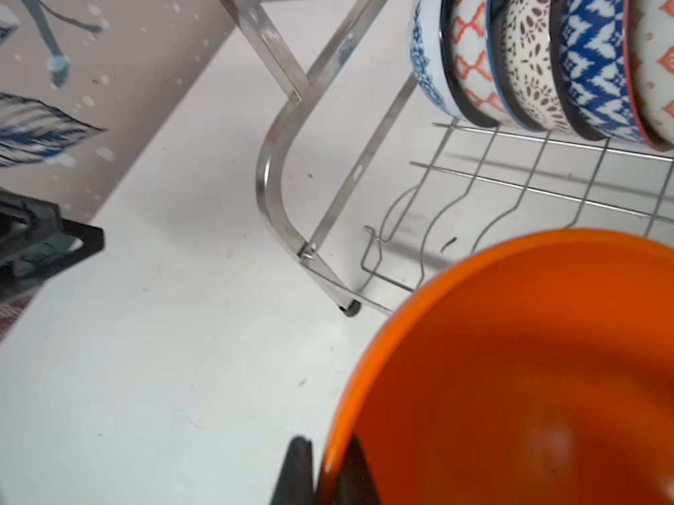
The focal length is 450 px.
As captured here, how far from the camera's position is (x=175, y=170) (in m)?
0.579

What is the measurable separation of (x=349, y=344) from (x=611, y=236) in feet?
0.874

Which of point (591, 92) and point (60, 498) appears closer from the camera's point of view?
point (591, 92)

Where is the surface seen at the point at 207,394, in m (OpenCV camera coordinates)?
(-0.112, 0.111, 0.394)

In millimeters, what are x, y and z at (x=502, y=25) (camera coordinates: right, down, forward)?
(93, -120, 244)

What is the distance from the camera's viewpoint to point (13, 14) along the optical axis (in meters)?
0.530

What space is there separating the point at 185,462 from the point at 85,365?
0.190 metres

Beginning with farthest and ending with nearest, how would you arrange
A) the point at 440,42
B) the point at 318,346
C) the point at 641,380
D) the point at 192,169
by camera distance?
the point at 192,169
the point at 318,346
the point at 440,42
the point at 641,380

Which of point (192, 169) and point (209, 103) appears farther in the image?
point (209, 103)

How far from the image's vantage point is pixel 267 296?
1.347 feet

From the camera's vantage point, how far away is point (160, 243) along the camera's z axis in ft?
1.708

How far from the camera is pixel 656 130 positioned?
227mm

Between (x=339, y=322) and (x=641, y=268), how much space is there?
10.68 inches

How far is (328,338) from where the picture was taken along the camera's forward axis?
36.3 centimetres

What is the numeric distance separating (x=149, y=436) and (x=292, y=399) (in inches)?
5.65

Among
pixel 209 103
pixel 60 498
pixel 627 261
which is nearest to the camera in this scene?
pixel 627 261

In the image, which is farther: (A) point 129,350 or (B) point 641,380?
(A) point 129,350

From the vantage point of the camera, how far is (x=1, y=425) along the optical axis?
50.6cm

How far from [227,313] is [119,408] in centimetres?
13.3

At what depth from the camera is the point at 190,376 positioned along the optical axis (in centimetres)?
41.2

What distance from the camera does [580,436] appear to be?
0.450 feet

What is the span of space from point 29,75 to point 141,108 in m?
0.154

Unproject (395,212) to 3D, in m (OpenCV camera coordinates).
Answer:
(0.050, -0.033, 0.386)
